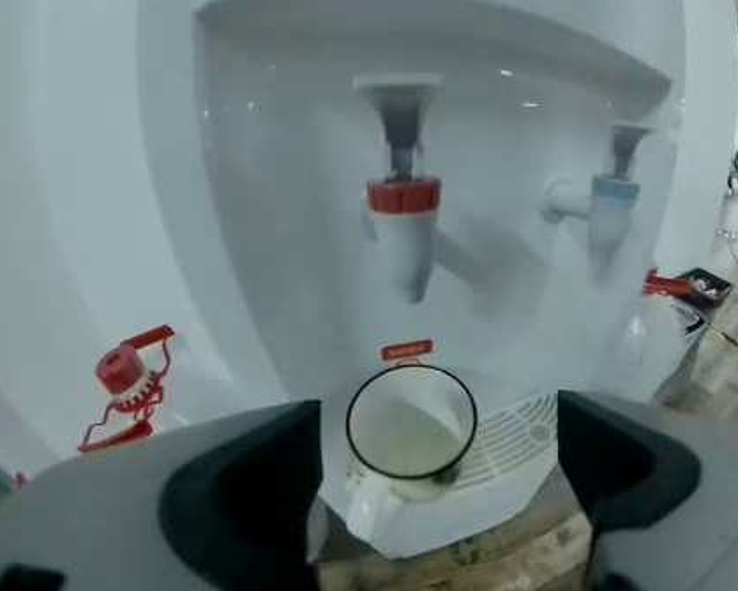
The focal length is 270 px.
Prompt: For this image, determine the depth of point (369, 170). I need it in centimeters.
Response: 11.3 cm

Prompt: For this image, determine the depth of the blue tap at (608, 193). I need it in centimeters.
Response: 8.7 cm

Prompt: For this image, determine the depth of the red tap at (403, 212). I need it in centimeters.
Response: 7.8 cm

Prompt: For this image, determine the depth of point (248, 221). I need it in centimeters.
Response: 11.5 cm

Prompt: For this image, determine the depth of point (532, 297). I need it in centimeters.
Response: 16.2 cm

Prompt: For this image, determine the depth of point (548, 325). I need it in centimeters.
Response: 17.7 cm

